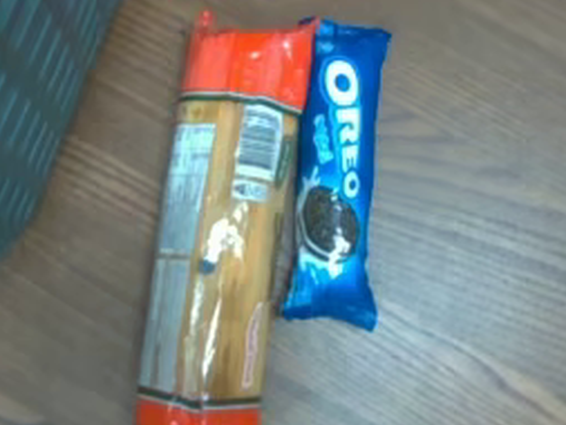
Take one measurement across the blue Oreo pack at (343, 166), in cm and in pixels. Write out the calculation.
Real size ≈ 18.5 cm
Endpoints: (329, 317), (357, 27)
Size in pixels = √((357 - 329)² + (317 - 27)²) = 291 px
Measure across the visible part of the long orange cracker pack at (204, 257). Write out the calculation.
Real size ≈ 7.1 cm
Endpoints: (156, 252), (274, 265)
Size in pixels = √((274 - 156)² + (265 - 252)²) = 119 px
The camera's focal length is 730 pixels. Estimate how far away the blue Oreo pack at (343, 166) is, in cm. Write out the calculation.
Distance from the camera = focal length · real size / size in pixels = 730 · 18.5 / 291 = 46.4 cm
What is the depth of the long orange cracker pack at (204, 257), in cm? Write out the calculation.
Distance from the camera = focal length · real size / size in pixels = 730 · 7.1 / 119 = 43.6 cm
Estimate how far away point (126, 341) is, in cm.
45.8
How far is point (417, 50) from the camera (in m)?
0.504
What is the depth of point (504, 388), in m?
0.473
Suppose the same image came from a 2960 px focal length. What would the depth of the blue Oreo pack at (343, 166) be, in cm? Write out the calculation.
Distance from the camera = focal length · real size / size in pixels = 2960 · 18.5 / 291 = 188.2 cm
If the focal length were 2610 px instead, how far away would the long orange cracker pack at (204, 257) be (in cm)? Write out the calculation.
Distance from the camera = focal length · real size / size in pixels = 2610 · 7.1 / 119 = 155.7 cm
